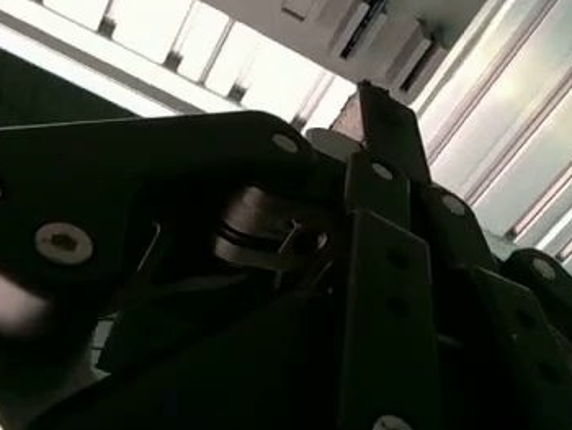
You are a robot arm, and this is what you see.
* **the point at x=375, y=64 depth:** 34.7 centimetres.
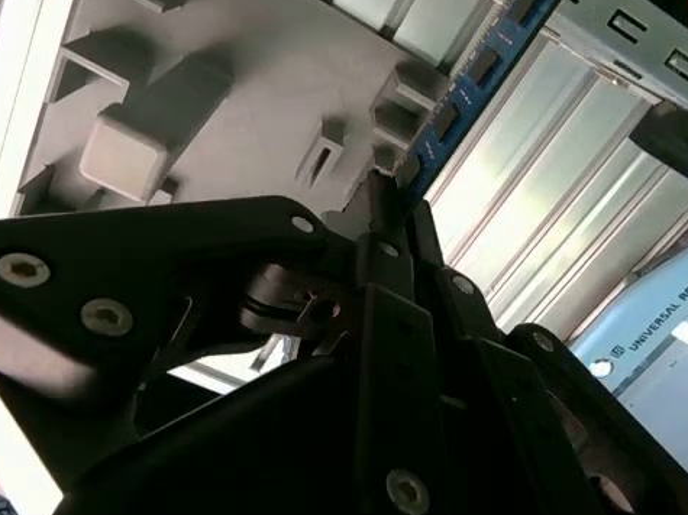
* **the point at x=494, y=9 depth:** 31.6 centimetres.
